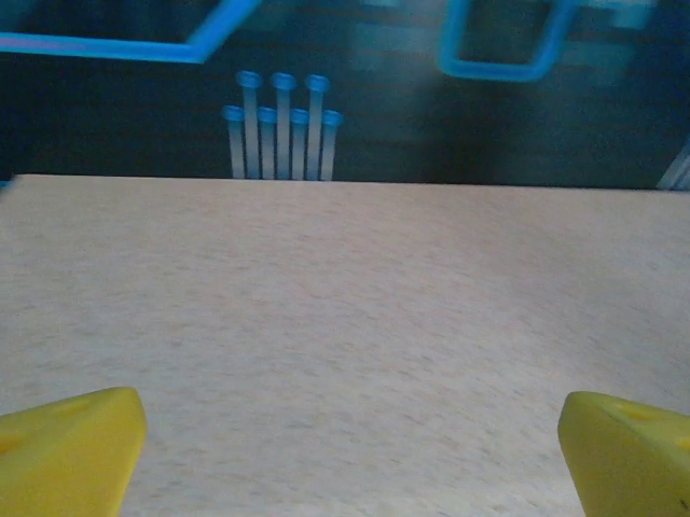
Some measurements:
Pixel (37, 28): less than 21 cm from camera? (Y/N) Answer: N.
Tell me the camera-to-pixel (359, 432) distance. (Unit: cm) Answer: 31 cm.
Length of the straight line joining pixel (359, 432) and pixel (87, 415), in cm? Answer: 26 cm.
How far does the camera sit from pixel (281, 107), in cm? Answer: 48 cm.
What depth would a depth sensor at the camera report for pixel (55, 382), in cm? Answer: 32 cm.
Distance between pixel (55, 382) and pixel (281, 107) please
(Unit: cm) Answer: 35 cm.
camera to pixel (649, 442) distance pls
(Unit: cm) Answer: 6 cm.
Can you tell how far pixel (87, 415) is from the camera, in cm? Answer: 7 cm.
